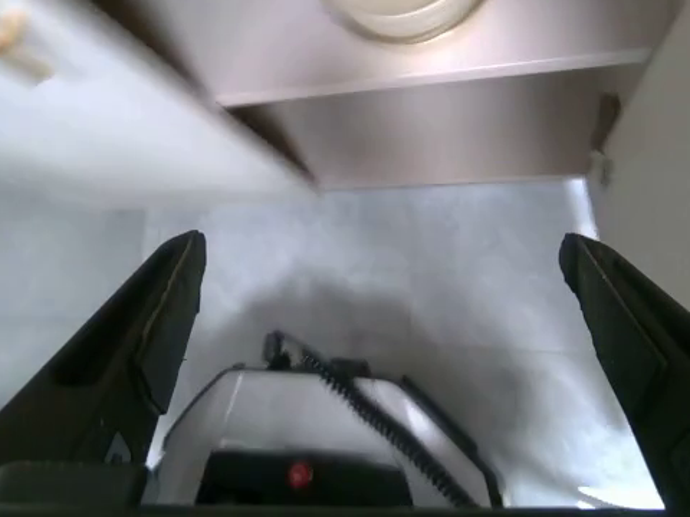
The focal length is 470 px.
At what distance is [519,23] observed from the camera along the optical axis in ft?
1.272

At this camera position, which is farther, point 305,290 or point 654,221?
point 305,290

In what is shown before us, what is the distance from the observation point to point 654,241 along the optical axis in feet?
1.238

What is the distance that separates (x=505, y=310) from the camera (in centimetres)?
73.5

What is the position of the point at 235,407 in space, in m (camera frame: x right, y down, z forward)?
(-0.141, 0.190, 0.606)

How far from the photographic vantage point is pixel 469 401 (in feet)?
2.426

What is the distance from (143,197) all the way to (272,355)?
350 mm

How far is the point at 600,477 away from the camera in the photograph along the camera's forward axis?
0.666 meters

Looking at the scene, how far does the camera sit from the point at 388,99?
27.45 inches

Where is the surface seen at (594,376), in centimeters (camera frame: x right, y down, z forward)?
(36.6, 17.4, 68.5)

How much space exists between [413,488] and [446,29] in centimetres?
47.1

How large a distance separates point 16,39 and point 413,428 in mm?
499

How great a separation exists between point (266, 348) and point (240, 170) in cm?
24.1

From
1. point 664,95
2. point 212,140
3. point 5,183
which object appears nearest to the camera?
point 664,95

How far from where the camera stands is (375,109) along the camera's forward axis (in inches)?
27.74

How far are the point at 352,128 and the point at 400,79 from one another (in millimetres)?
301

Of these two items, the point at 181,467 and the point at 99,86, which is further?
the point at 181,467

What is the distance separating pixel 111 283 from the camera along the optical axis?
898mm

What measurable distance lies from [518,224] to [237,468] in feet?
1.768

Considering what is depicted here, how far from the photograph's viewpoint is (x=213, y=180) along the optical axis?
0.662 metres

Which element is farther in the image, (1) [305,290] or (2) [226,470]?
(1) [305,290]

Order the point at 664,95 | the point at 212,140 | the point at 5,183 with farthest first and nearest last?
the point at 5,183, the point at 212,140, the point at 664,95

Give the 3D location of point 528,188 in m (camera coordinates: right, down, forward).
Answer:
(0.290, -0.111, 0.742)
